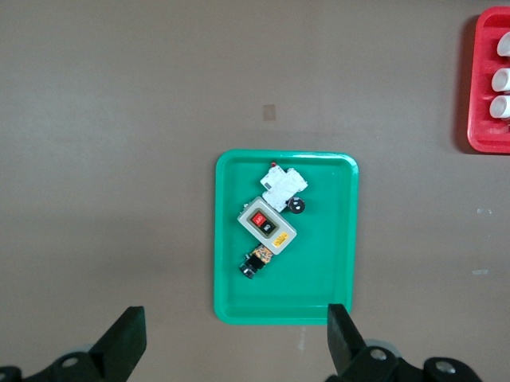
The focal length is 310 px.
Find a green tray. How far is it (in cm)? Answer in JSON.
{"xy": [311, 276], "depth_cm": 61.1}
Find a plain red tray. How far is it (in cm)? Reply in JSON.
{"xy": [488, 131], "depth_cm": 60.1}
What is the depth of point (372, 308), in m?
0.626
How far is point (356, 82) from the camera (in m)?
0.582
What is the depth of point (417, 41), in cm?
58.1
